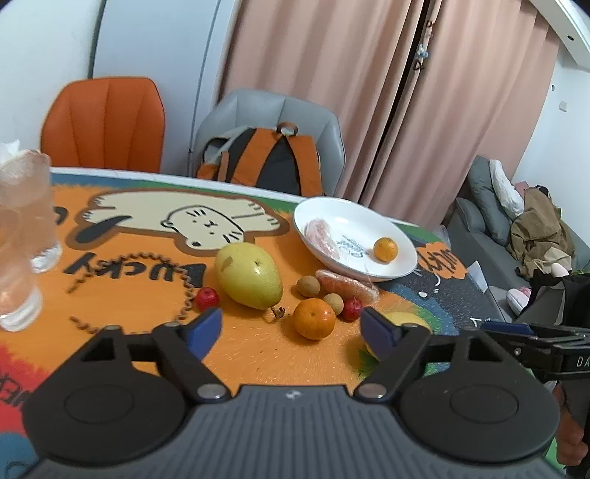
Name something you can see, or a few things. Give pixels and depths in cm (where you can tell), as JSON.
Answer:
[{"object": "backpack", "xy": [266, 158], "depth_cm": 72.7}, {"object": "beaded cord", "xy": [190, 295]}, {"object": "small orange", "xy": [385, 250], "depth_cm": 40.2}, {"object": "orange chair", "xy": [105, 122], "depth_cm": 73.6}, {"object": "white plate", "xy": [391, 275]}, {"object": "green-yellow mango", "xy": [247, 275], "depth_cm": 25.7}]

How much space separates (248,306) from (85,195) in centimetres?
34.7

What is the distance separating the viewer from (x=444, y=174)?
1712 mm

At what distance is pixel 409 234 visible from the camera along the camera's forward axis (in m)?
0.549

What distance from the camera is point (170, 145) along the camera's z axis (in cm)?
95.8

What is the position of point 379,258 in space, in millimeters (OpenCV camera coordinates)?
(136, 20, 410)

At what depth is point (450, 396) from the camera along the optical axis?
1.93 inches

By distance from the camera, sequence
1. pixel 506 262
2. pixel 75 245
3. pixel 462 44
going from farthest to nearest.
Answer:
pixel 506 262 → pixel 462 44 → pixel 75 245

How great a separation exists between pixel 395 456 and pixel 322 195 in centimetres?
75.0

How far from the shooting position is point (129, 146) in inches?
31.83

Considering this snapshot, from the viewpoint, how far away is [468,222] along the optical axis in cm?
171.9

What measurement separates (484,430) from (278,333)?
0.245 meters

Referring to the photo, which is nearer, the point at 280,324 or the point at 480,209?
the point at 280,324

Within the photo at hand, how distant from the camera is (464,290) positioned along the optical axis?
0.430 m

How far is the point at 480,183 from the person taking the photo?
1718mm

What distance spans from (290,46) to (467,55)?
1.137 m

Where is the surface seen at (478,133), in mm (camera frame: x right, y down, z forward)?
(1363, -817, 1532)

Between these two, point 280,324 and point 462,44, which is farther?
point 462,44
